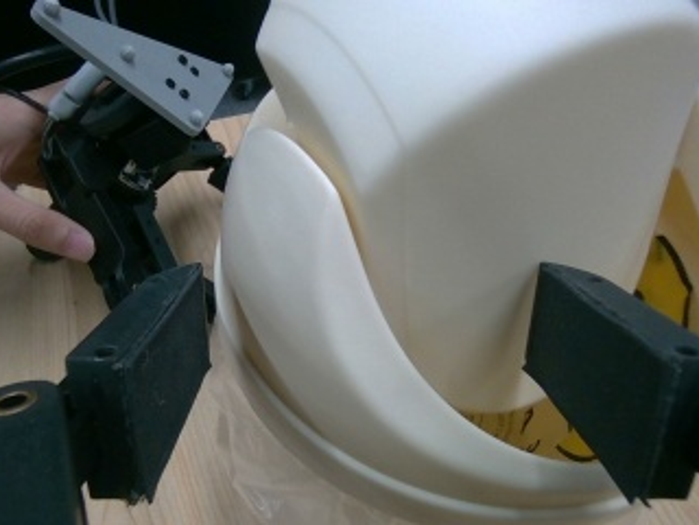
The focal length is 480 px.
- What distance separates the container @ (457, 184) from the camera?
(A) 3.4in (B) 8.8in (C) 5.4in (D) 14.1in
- A
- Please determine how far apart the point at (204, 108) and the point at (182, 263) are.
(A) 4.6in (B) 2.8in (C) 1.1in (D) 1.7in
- A
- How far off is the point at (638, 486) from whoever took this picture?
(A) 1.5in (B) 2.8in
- B
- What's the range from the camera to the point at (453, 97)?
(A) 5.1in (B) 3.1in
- B
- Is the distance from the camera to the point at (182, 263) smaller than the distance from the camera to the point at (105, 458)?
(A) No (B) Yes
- A
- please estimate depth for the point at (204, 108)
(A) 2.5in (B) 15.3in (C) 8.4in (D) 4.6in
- C
